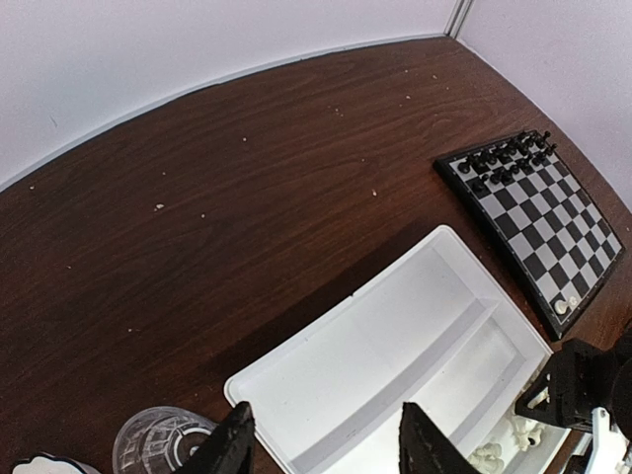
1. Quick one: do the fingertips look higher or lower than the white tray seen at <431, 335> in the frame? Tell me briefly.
The fingertips are lower in the frame.
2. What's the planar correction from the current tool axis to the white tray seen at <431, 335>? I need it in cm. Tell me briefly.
Go 10.5 centimeters to the right and 12.7 centimeters down.
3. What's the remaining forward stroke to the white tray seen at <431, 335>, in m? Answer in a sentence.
Along the gripper's pointing direction, the white tray seen at <431, 335> lies ahead of the fingertips by 0.192 meters.
